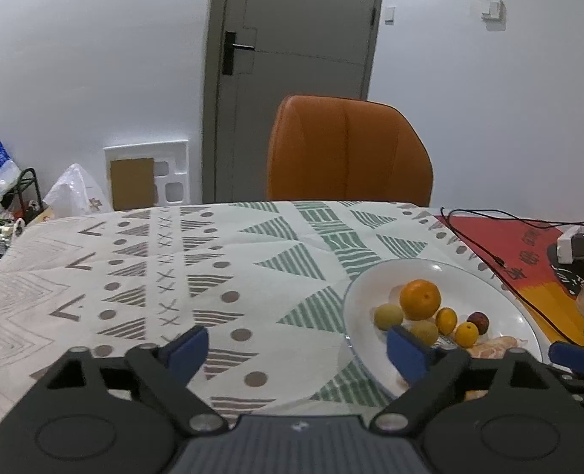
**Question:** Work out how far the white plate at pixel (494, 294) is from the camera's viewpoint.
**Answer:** Approximately 0.30 m.

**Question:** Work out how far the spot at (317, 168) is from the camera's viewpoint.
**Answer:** Approximately 0.74 m.

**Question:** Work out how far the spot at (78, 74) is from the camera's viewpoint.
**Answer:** Approximately 1.16 m.

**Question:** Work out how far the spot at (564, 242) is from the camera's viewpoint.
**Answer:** Approximately 0.45 m.

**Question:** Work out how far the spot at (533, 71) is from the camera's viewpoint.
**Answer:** Approximately 0.65 m.

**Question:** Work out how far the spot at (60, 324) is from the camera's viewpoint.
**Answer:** Approximately 0.24 m.

